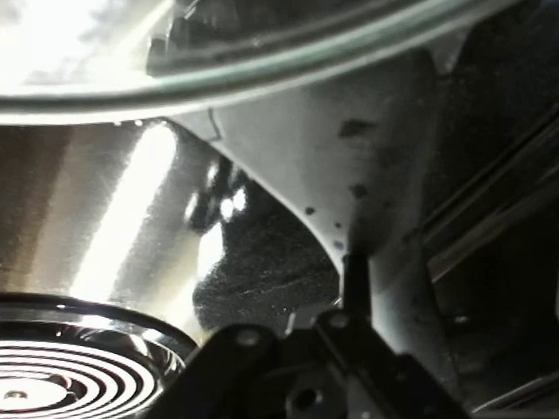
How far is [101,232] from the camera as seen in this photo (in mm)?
290

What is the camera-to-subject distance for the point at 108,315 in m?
0.358

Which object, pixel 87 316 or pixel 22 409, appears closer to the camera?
pixel 87 316

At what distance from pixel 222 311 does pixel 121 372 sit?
0.286 ft

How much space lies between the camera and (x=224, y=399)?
0.100 metres

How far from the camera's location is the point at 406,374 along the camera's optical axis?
0.095 meters

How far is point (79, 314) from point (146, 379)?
10.1cm

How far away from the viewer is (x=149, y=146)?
0.793 ft

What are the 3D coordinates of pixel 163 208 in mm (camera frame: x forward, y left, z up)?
(278, 52, 0)

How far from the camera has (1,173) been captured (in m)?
0.248

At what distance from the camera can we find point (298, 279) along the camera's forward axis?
1.153ft

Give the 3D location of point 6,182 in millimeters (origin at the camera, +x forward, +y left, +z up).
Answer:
(253, 107, 10)

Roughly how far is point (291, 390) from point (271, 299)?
258 mm

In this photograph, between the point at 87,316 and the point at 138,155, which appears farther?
the point at 87,316

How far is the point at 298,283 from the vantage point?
35.6cm

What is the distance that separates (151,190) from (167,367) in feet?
0.672

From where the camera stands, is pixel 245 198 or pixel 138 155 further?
pixel 245 198
